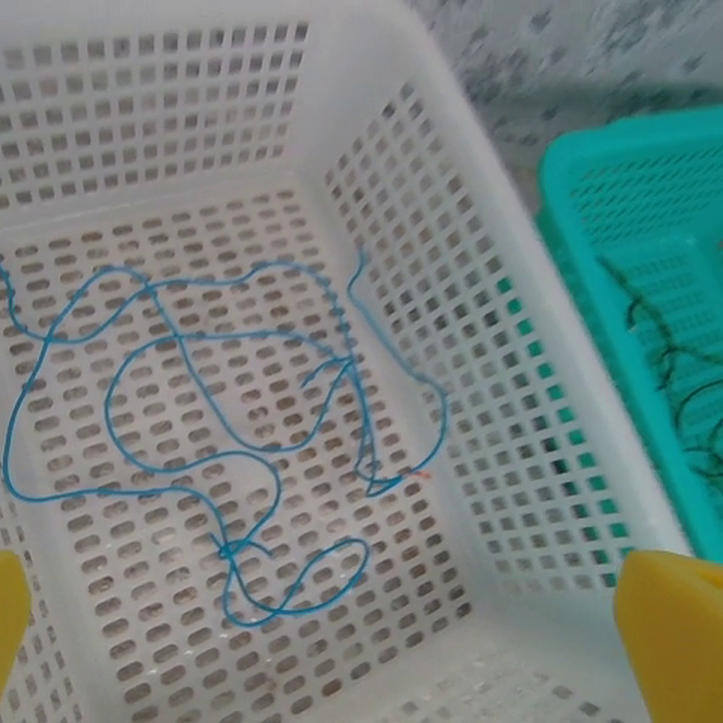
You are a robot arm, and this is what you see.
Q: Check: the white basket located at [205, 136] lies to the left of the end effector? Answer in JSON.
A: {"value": true}
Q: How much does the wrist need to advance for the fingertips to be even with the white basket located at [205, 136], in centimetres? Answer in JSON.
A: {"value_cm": 25.0}
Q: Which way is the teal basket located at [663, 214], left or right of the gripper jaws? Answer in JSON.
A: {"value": "right"}
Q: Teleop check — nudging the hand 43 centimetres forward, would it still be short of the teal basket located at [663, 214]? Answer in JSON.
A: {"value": false}
